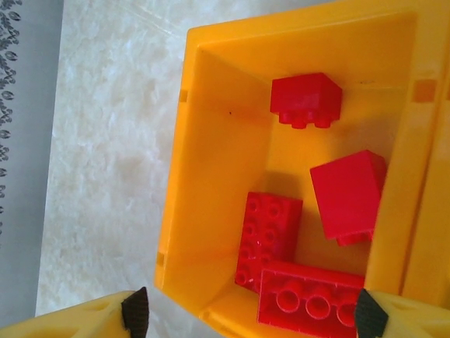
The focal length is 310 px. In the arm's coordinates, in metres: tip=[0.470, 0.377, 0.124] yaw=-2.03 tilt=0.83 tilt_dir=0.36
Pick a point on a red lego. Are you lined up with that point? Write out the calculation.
Red lego: at (306, 99)
Going straight down, the gripper lands at: (364, 262)
Error right in the picture: about -0.017 m
Error up in the picture: about 0.091 m
Picture right, in the arm's axes = (cos(yaw), sin(yaw)) = (cos(-2.03), sin(-2.03)) = (-0.443, -0.896)
Picture up, in the arm's axes = (-sin(yaw), cos(yaw)) = (0.896, -0.443)
Move = error right * picture right + error up * picture up = -0.017 * (-0.443, -0.896) + 0.091 * (0.896, -0.443) = (0.089, -0.025) m
Target = tip + move = (0.470, 0.377) + (0.089, -0.025) = (0.559, 0.352) m
Distance to move = sqrt(0.089^2 + (-0.025)^2) = 0.092 m
Lined up (within 0.02 m)? 0.092 >= 0.02, so no
